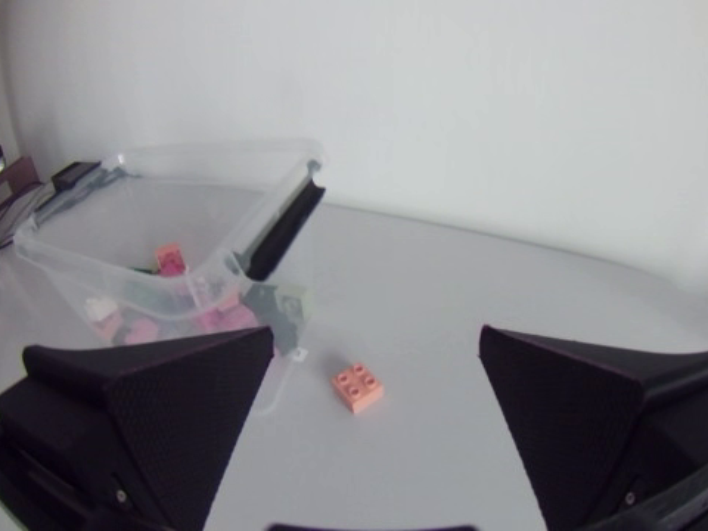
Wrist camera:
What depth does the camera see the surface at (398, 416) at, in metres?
0.262
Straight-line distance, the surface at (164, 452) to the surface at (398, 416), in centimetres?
23.9
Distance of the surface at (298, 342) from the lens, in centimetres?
32.5
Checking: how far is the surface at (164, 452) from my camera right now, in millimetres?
53
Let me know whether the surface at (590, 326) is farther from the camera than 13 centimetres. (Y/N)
Y
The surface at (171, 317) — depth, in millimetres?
139
